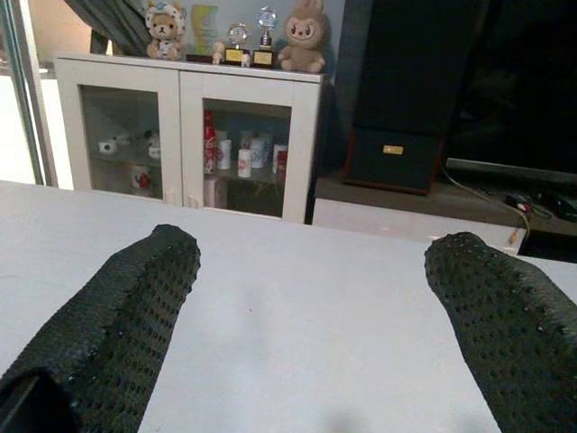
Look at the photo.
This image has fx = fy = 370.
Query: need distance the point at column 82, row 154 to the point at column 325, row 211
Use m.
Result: 0.696
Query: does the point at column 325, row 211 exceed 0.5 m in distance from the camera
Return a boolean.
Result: True
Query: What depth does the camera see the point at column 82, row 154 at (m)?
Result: 1.020
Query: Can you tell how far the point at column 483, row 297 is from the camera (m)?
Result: 0.080
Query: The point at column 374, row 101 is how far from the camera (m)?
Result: 0.855
